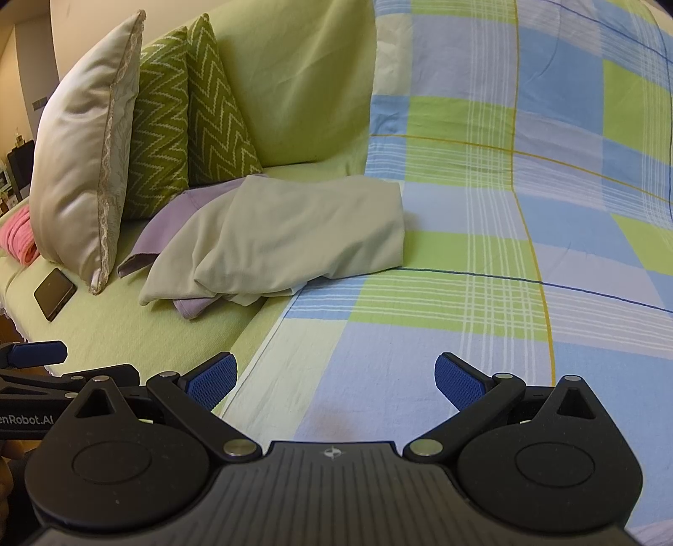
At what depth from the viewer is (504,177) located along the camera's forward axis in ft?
1.369

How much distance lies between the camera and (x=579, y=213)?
0.343 metres

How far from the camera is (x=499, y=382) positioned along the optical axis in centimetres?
8.2

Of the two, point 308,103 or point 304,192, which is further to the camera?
point 308,103

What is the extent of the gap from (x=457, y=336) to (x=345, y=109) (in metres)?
0.496

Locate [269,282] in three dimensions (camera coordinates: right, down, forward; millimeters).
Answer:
(-64, -3, 313)

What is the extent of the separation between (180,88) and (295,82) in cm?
22.2

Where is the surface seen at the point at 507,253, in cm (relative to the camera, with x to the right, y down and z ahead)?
(18.2, -3.3, 29.3)

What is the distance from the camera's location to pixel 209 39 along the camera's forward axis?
17.71 inches

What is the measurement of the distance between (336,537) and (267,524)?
0.036ft

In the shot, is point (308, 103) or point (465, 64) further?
point (308, 103)

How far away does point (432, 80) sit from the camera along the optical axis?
0.398m

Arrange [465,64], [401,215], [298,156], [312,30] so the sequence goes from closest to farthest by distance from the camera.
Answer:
1. [401,215]
2. [465,64]
3. [312,30]
4. [298,156]

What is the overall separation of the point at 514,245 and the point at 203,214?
359 mm

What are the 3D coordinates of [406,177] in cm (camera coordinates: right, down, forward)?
(11.3, -16.8, 46.3)

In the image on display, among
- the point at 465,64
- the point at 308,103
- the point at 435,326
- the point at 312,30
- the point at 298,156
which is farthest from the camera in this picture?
the point at 298,156

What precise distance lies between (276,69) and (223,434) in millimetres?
643

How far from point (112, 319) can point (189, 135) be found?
1.326 feet

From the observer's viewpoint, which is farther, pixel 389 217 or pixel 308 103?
pixel 308 103

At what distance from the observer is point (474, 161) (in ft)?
1.403

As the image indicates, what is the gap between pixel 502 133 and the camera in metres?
0.396

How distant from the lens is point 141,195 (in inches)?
19.61

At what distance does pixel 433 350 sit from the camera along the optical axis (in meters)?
0.222
